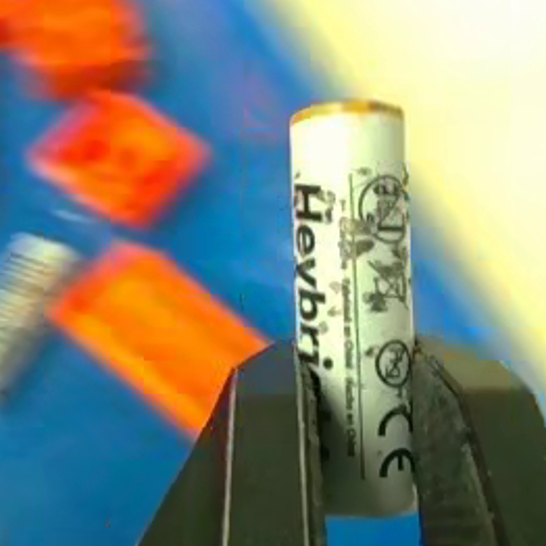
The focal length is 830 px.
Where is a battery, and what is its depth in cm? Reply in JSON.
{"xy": [353, 315], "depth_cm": 9.2}
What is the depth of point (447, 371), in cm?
8.3
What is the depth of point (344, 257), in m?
0.092
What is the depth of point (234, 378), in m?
0.086
